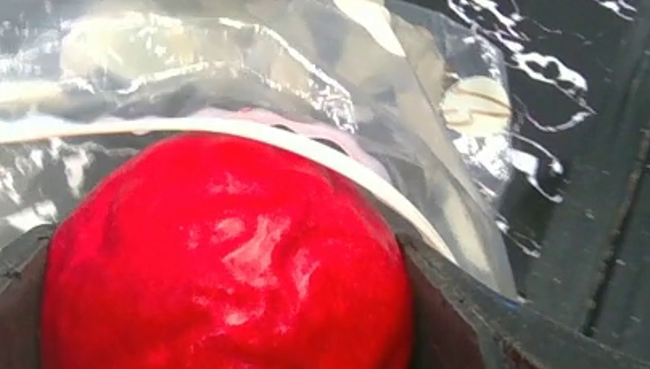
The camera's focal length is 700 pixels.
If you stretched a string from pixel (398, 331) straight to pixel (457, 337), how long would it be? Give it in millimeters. I'd say 15 mm.
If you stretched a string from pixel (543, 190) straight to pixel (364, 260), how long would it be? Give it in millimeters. I'd say 268 mm.
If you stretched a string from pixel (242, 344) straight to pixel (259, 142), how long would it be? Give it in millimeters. I'd say 41 mm.
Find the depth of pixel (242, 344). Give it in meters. About 0.101 m from the camera.
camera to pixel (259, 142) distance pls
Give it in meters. I'd say 0.128 m.
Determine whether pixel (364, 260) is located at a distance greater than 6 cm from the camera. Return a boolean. True
